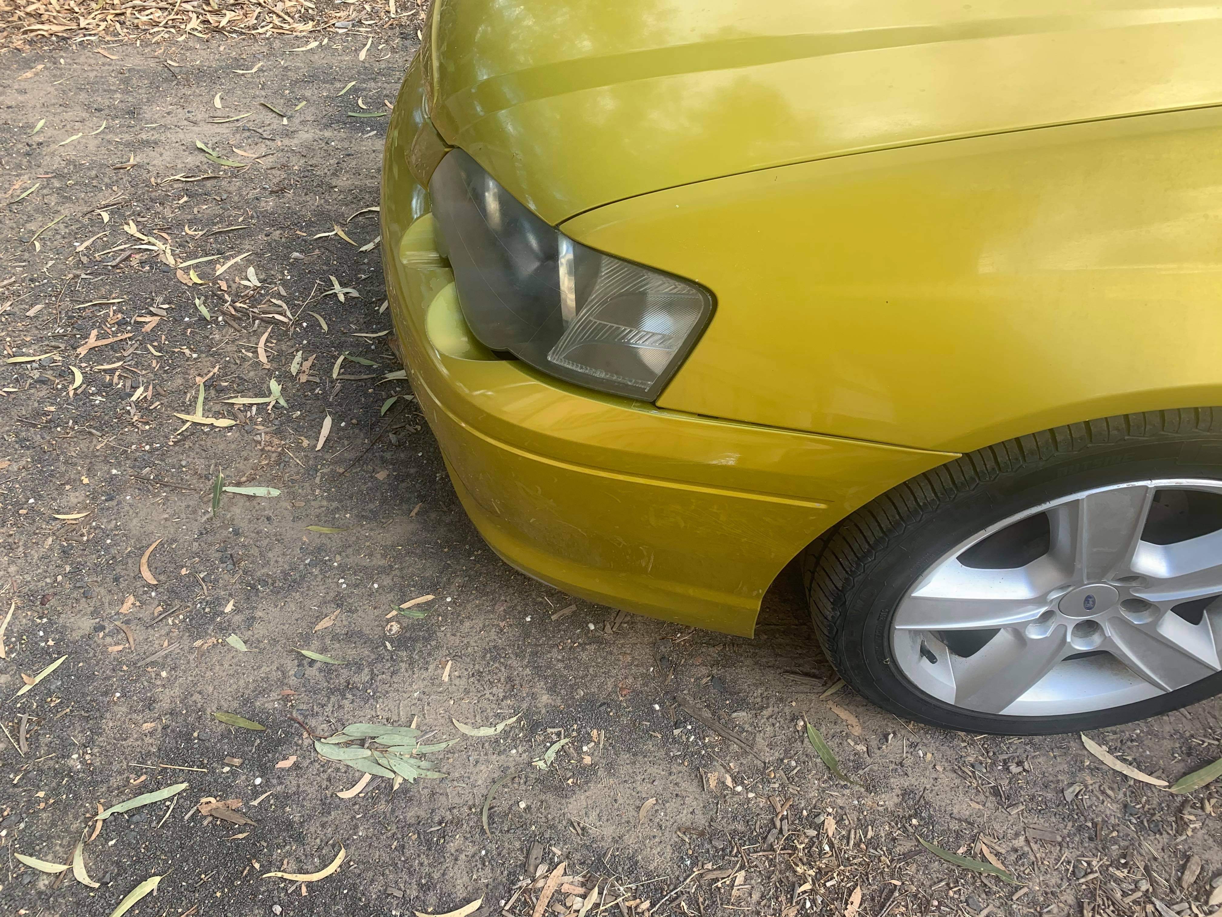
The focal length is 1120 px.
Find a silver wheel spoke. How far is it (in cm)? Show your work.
Position in the image: (973, 599)
Edges: (896, 612), (1047, 588)
Size in the image = √((1047 - 896)² + (612 - 588)²) = 153 px
True size ≈ 20.3 cm
Distance = focal length × true size / size in the image = 1120 × 20.3 / 153 = 148.6 cm
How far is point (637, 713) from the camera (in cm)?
173.5
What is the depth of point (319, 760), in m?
1.672
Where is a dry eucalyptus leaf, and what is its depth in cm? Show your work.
Position in the image: (311, 874)
Edges: (264, 878), (346, 855)
Size in the image = √((346 - 264)² + (878 - 855)²) = 85 px
True size ≈ 11.9 cm
Distance = focal length × true size / size in the image = 1120 × 11.9 / 85 = 156.8 cm
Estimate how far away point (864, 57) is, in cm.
133.0
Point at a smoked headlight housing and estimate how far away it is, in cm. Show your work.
Position in the image: (561, 291)
Edges: (429, 193), (676, 367)
Size in the image = √((676 - 429)² + (367 - 193)²) = 302 px
True size ≈ 37.1 cm
Distance = focal length × true size / size in the image = 1120 × 37.1 / 302 = 137.6 cm
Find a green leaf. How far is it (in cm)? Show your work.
Position in the image: (969, 862)
Edges: (917, 839), (1022, 883)
Size in the image = √((1022 - 917)² + (883 - 839)²) = 114 px
True size ≈ 16.1 cm
Distance = focal length × true size / size in the image = 1120 × 16.1 / 114 = 158.2 cm
